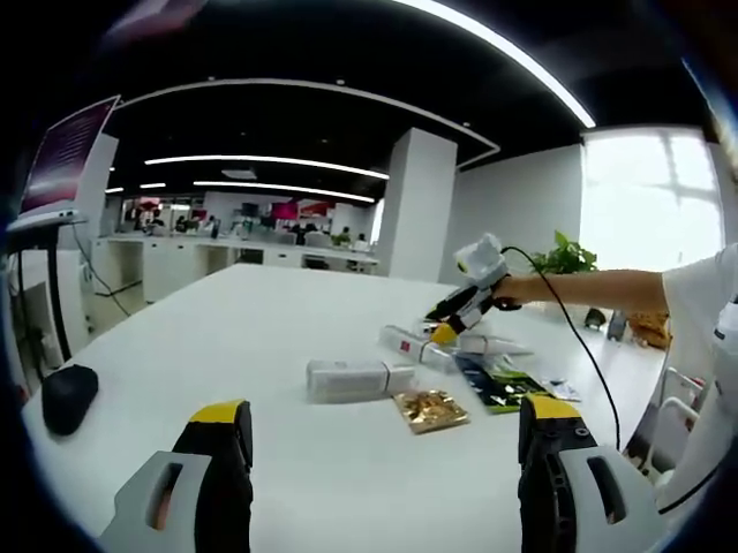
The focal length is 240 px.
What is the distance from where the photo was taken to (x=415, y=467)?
146 mm

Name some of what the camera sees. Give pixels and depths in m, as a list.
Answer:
- silver-grey box (348,379): 0.226 m

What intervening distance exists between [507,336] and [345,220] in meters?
4.980

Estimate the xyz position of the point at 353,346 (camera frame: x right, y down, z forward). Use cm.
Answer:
(-3.9, 8.3, 35.3)

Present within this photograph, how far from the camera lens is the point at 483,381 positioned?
28.5cm

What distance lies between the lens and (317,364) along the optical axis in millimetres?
229

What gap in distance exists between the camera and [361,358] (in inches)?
12.58

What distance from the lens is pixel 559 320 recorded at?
0.804m

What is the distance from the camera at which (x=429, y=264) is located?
3.068 meters

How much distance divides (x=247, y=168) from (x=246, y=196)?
686mm

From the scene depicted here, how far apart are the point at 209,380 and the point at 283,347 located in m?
0.124

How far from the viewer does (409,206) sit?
2.875 metres

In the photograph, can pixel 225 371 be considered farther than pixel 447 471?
Yes

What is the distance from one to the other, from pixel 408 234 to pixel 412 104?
1608 mm

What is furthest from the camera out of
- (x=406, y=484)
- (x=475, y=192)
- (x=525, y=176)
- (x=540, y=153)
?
(x=475, y=192)

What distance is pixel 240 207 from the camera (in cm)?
461.4

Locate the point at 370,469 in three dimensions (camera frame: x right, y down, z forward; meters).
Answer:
(-0.006, 0.128, 0.140)

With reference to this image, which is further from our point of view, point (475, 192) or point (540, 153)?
point (475, 192)
